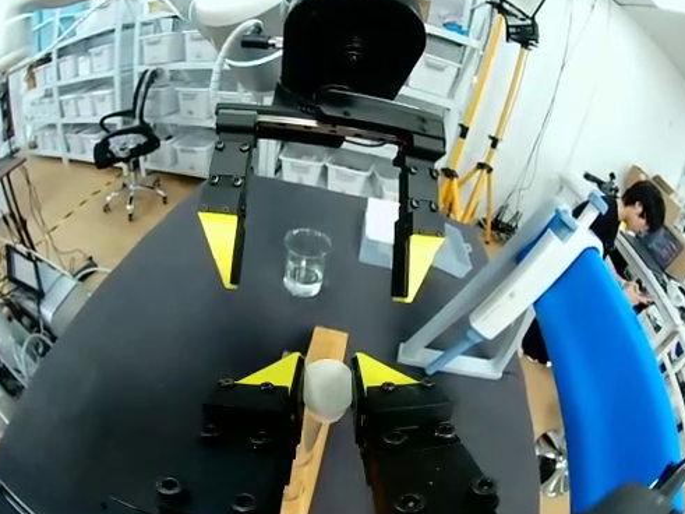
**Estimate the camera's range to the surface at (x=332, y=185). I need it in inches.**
77.8 inches.

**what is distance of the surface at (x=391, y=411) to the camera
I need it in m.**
0.073 meters.

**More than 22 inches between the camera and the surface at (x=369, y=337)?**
No.

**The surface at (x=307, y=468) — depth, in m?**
0.185 meters.

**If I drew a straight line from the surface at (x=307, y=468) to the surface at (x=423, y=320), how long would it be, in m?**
0.303 meters.

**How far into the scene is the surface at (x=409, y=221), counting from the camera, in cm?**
15.3 centimeters.

